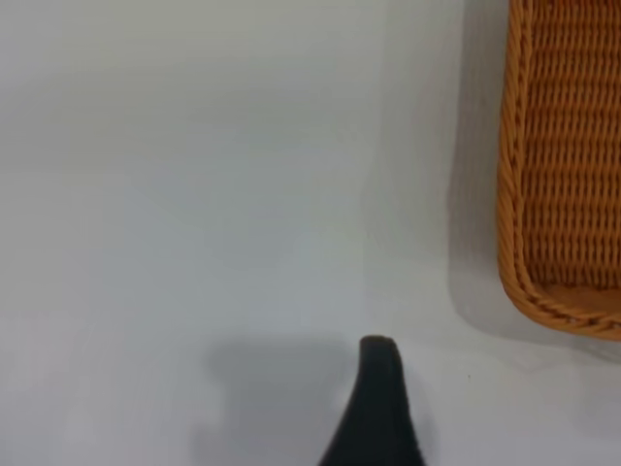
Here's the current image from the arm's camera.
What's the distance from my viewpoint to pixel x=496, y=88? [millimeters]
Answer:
465 millimeters.
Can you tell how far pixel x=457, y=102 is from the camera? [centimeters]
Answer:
46.3 centimeters.
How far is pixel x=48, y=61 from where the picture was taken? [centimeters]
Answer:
47.1 centimeters.
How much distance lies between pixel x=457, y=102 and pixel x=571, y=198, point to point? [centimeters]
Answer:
11.1 centimeters.
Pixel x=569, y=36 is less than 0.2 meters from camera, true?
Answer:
No.
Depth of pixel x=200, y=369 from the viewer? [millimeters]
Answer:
421 millimeters.
